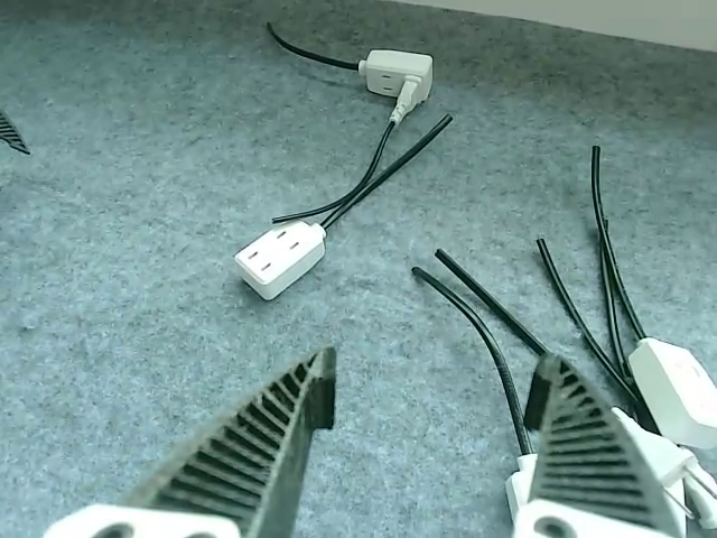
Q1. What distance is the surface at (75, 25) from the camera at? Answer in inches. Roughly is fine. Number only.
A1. 19

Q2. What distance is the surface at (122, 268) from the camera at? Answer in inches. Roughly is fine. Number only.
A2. 13

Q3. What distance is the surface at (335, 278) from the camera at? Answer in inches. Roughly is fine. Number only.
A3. 12

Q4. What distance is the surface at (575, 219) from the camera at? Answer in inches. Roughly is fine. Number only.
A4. 13

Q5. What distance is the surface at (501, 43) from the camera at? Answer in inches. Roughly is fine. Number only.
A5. 17

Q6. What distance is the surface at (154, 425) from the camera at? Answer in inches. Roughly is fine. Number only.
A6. 11

